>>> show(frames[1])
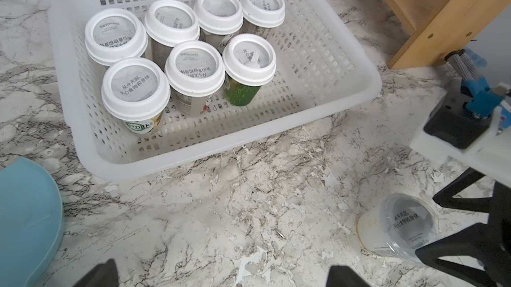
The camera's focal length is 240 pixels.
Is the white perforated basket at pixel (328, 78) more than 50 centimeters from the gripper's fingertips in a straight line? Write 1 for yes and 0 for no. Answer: 0
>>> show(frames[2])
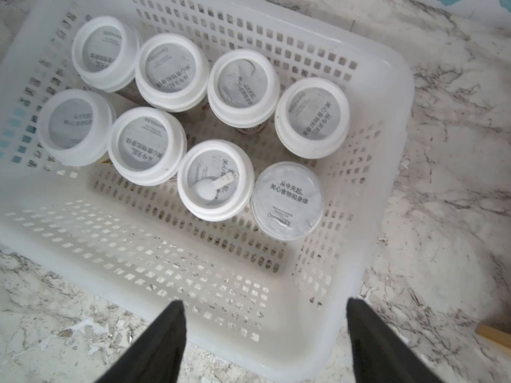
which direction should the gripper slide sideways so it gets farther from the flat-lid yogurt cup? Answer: right
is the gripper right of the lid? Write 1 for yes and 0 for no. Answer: 0
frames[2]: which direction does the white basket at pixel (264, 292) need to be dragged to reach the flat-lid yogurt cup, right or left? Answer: left
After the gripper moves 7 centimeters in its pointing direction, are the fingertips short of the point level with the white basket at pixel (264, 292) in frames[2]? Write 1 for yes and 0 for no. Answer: 1
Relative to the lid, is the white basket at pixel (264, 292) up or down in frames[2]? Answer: down
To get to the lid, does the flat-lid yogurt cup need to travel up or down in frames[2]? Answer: down
